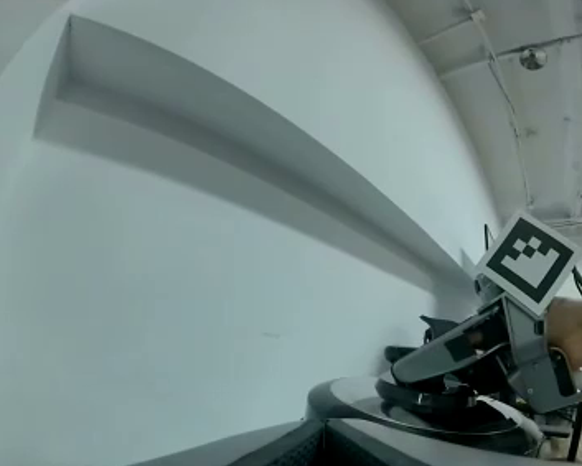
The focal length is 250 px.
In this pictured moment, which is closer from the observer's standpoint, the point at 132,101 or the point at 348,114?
the point at 132,101

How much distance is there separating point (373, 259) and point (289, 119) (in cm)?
57.6

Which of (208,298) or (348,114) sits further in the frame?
(348,114)

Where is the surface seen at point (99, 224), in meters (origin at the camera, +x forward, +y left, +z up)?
(0.402, 0.339, 0.031)

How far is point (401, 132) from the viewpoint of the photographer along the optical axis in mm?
899

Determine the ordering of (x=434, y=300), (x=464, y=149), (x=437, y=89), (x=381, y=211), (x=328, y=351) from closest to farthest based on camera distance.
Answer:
(x=328, y=351), (x=381, y=211), (x=434, y=300), (x=437, y=89), (x=464, y=149)

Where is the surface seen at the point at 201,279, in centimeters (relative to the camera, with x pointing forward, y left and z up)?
(49.5, 18.3, -8.9)

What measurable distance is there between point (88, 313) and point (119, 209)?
0.628ft

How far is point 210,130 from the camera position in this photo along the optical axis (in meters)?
0.57

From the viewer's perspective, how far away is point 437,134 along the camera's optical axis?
4.177 ft

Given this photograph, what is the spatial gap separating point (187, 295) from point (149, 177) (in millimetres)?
246

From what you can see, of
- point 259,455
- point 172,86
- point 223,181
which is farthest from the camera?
point 223,181

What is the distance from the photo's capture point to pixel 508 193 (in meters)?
2.65

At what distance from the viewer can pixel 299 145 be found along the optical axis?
0.59m

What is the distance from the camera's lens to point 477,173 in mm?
2038

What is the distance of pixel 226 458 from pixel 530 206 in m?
4.32

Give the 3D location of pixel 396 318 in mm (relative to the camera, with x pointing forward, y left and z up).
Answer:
(922, -435, -340)

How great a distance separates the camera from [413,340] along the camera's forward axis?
3.233ft

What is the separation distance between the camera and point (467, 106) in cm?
190.2

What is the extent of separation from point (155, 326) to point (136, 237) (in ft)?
0.55

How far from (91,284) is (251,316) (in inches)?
12.87

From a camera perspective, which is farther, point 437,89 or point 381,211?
point 437,89

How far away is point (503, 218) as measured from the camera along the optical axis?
10.218 feet
